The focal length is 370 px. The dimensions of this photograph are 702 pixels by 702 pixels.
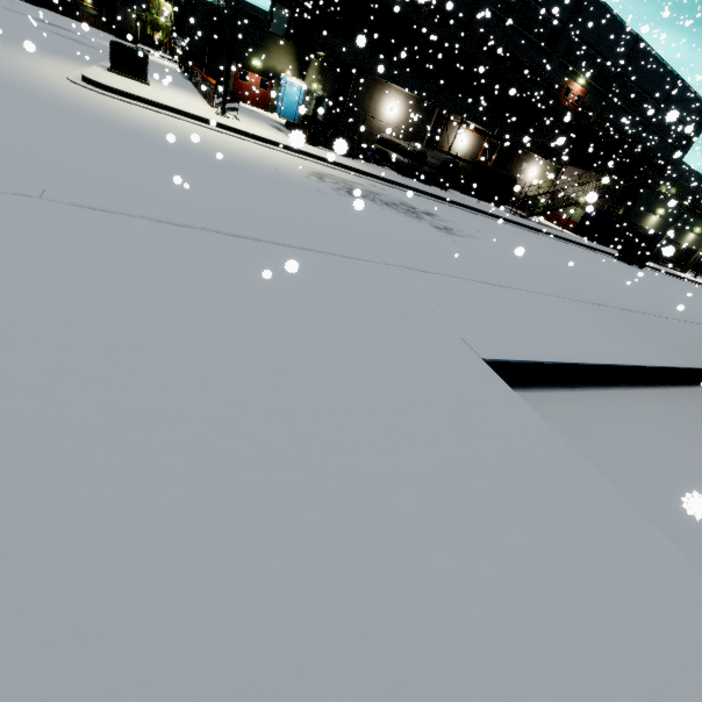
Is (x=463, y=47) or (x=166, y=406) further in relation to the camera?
(x=463, y=47)

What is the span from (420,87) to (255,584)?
3045 centimetres

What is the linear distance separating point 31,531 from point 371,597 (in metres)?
1.41

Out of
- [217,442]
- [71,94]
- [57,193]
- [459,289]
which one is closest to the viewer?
[217,442]

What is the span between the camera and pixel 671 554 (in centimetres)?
254

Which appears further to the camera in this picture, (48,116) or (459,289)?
(48,116)

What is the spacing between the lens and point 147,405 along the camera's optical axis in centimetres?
217

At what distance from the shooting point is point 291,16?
33.5m

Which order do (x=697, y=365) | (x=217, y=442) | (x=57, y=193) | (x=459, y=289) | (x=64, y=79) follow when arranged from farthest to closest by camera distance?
(x=64, y=79) > (x=697, y=365) > (x=459, y=289) > (x=57, y=193) > (x=217, y=442)

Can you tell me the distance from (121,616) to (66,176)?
616cm

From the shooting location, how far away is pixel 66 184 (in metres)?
5.11

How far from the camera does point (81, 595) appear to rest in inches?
54.0

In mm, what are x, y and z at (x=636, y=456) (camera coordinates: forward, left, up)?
(4488, -3502, -1287)

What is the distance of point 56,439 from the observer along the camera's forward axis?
1.82 m

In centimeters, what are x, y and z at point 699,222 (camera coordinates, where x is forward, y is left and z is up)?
(3539, -3396, 1253)

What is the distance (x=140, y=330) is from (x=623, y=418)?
6093mm

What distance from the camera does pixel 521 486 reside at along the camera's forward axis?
8.61ft

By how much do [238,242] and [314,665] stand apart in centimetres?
434

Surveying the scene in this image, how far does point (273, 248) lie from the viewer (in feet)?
16.1

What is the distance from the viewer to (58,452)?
177 centimetres

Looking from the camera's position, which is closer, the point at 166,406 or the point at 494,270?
the point at 166,406

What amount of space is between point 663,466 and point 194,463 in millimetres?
5357

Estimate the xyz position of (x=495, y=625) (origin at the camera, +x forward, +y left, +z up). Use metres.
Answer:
(1.76, -0.69, -1.30)
